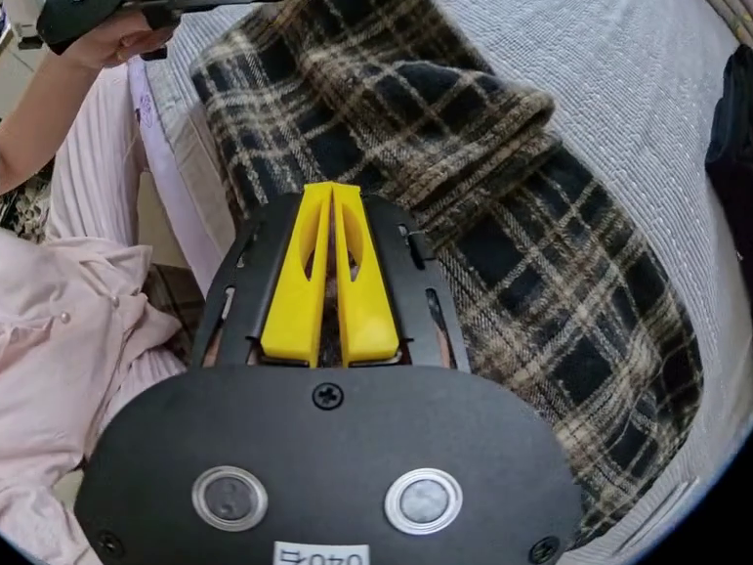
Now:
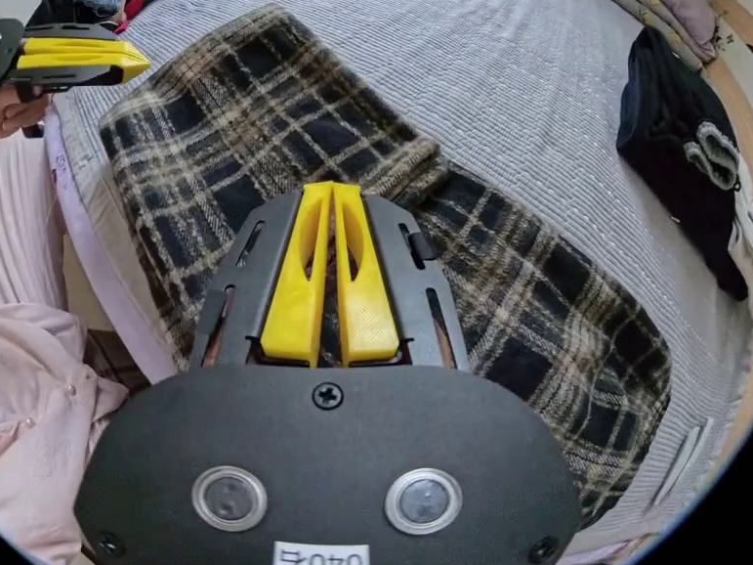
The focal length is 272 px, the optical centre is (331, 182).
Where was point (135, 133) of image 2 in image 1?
[229, 79]
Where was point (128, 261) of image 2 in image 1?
[213, 203]
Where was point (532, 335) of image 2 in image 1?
[603, 339]
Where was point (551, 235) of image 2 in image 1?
[640, 241]
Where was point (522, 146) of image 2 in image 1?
[624, 141]
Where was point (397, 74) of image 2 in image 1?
[506, 42]
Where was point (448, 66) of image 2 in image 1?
[558, 42]
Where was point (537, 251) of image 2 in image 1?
[625, 255]
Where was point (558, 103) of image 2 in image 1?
[659, 103]
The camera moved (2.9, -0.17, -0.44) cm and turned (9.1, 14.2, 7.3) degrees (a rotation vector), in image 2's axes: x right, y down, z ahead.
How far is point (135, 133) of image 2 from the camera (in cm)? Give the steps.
In image 1: (229, 79)
Lens distortion: too large to triangulate
Depth by eye: about 22.5 cm
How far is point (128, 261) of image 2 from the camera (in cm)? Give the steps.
In image 1: (213, 203)
Lens distortion: too large to triangulate
Depth by eye: about 21.5 cm
